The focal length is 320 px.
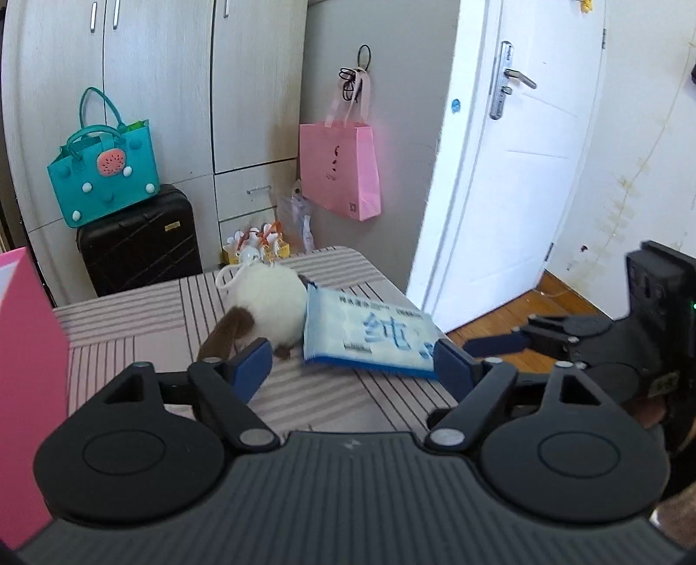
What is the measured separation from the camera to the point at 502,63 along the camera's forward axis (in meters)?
0.625

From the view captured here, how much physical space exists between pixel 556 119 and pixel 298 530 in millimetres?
1240

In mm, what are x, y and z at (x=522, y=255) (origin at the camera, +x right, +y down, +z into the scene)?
(724, -52, 1232)

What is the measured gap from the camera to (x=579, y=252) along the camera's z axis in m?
1.281

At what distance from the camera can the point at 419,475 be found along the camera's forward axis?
0.152 ft

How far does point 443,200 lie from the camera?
791mm

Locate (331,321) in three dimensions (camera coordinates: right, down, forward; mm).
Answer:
(-15, 40, 245)

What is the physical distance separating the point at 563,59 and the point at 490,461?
47.77 inches

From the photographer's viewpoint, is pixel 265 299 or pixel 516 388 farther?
pixel 265 299

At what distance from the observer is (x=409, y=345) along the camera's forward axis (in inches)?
10.15

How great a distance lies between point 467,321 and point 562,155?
77.5cm

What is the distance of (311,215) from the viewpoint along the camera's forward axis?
1.230 meters

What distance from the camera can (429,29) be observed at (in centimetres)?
58.6

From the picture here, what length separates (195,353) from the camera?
25.2cm

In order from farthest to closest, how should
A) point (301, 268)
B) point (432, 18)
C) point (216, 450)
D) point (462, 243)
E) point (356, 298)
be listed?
point (462, 243) → point (432, 18) → point (301, 268) → point (356, 298) → point (216, 450)

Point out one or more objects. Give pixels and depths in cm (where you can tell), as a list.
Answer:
- hanging pink bag [339,169]: 88.7 cm
- black suitcase [138,240]: 72.7 cm
- pink box [26,382]
- teal bag [102,174]: 60.1 cm
- white door [513,174]: 88.9 cm
- striped table [143,330]: 26.1 cm

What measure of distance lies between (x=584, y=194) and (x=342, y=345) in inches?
58.92

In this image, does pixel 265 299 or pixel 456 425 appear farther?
pixel 265 299
